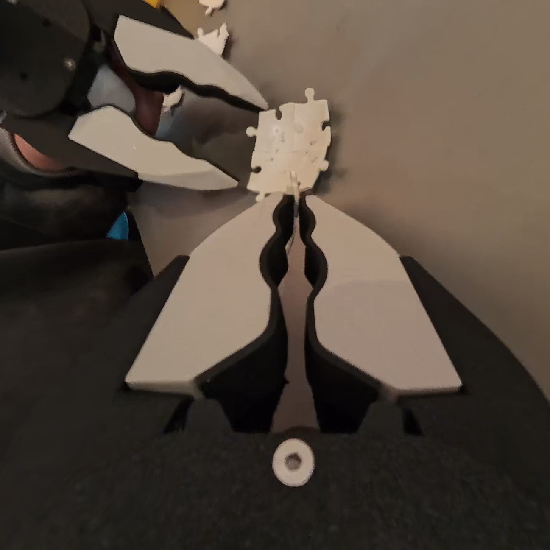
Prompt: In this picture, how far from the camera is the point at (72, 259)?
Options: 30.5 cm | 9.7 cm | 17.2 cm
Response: 30.5 cm

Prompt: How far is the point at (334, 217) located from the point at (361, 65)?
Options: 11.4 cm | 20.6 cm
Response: 11.4 cm

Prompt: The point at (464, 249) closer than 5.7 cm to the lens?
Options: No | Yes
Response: No

